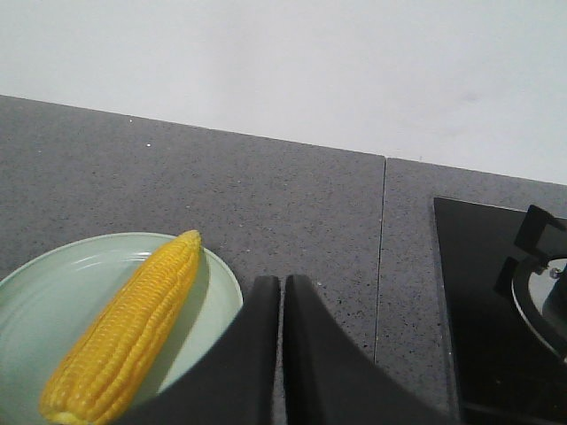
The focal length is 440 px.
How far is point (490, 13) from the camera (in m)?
0.53
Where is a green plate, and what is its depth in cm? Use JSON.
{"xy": [54, 296], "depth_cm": 36.2}
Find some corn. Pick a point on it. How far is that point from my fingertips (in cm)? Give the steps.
Where the fingertips would meet: at (283, 309), depth ≈ 12.0 cm
Corn: at (91, 389), depth ≈ 25.6 cm
Forward = object depth − fingertip depth = 25.6 − 12.0 = 13.6 cm
Right of the fingertips ≈ -11.1 cm
Down from the fingertips ≈ 8.0 cm
Total distance = √(forward² + right² + down²) = √(13.6² + (-11.1)² + 8.0²) = 19.3 cm
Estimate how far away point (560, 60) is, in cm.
53.7
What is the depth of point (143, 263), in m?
0.35
